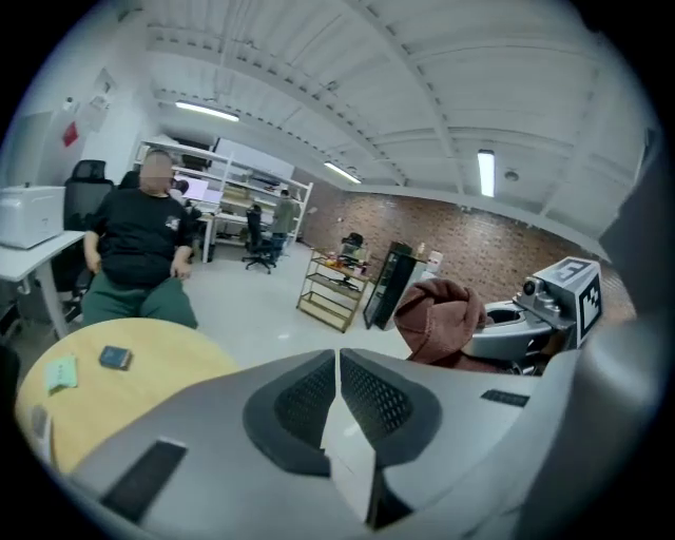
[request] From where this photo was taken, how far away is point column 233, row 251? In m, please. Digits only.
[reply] 4.3
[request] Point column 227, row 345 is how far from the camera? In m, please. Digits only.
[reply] 1.5
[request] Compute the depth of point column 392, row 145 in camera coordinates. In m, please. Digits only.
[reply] 3.5
